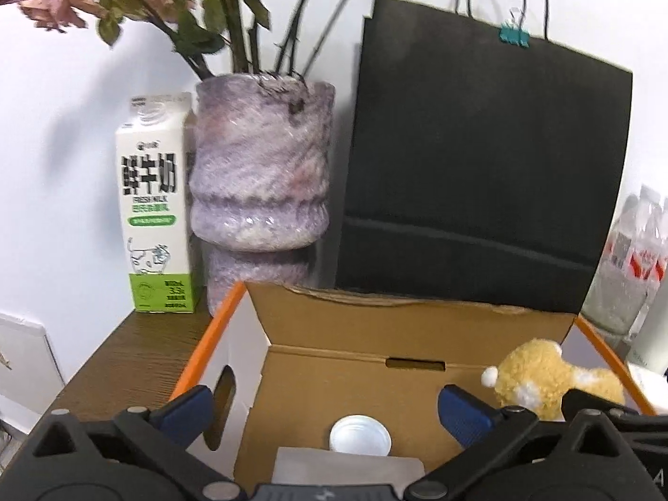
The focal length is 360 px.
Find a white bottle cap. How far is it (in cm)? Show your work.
Location: (354, 433)
Edge pixels: (330, 432), (390, 437)
Size in the image = √((390 - 330)² + (437 - 432)²) = 60 px
Actual size ≈ 4.1 cm
Distance = focal length × actual size / size in the image = 360 × 4.1 / 60 = 24.6 cm
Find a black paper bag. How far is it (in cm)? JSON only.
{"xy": [486, 164], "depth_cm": 26.0}
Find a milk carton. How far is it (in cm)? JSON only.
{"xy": [154, 143], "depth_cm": 28.0}
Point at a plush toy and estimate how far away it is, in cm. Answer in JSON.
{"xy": [533, 378], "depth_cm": 20.0}
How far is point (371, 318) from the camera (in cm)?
30.7
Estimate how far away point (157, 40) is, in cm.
31.2
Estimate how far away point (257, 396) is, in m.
0.276
